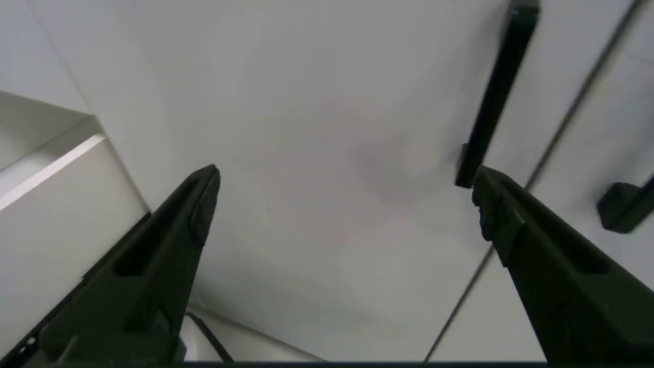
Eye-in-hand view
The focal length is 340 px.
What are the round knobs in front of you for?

They're straight bars, not round knobs.

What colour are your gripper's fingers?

My gripper's fingers are black.

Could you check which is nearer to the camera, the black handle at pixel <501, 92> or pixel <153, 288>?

Pixel <153, 288>.

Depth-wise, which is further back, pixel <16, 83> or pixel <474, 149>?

Pixel <16, 83>.

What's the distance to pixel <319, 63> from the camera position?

20.0 centimeters.

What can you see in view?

Flat door panels, handles, gripper fingers

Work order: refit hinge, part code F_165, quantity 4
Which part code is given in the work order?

The part code is F_165.

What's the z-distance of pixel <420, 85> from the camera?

18.6 centimeters.

